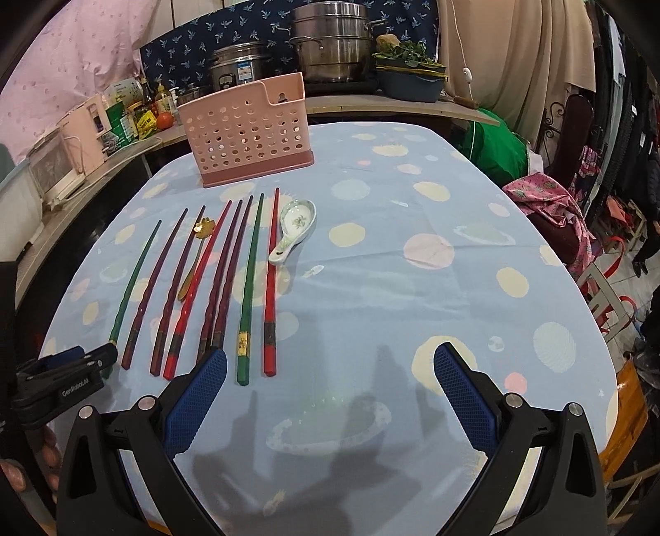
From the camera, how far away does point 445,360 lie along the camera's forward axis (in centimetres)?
10.2

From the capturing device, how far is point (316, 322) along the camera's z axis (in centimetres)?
18.4

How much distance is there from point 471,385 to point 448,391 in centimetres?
2.2

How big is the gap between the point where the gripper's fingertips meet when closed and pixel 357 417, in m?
0.050

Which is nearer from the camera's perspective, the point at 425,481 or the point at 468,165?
the point at 425,481

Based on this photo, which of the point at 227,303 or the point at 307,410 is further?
the point at 227,303

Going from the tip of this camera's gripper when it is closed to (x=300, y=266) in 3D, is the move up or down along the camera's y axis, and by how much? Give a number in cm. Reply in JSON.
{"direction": "up", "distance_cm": 4.6}

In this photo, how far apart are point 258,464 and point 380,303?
0.466 feet

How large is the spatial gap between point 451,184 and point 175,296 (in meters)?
0.357

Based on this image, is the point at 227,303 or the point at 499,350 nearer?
the point at 499,350

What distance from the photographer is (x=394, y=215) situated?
25.9 cm

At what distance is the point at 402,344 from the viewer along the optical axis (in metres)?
0.166

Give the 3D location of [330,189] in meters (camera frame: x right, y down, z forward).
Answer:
(-0.001, -0.107, 0.303)

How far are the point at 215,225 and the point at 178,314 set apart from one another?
124 mm

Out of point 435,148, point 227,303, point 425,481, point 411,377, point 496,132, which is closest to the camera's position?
point 425,481

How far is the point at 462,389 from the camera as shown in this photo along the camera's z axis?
0.082 meters

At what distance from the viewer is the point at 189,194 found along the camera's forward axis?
354 millimetres

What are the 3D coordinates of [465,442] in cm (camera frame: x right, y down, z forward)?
(8.1, 10.1, 11.5)

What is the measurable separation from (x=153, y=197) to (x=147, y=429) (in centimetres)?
47.4

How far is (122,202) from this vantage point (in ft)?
1.898

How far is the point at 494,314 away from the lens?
172 mm

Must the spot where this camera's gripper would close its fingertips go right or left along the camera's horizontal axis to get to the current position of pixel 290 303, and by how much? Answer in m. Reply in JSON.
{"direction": "left", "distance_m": 0.033}

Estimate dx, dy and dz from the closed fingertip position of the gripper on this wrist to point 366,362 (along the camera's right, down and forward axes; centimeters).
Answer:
(2.2, 2.0, 3.1)

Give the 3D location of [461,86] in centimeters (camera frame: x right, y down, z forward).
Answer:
(57.4, -84.3, 78.3)

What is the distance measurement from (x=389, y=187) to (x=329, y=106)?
0.429 m

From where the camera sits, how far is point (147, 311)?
20.2cm

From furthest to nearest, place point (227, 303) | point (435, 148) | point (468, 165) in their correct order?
point (435, 148) > point (468, 165) > point (227, 303)
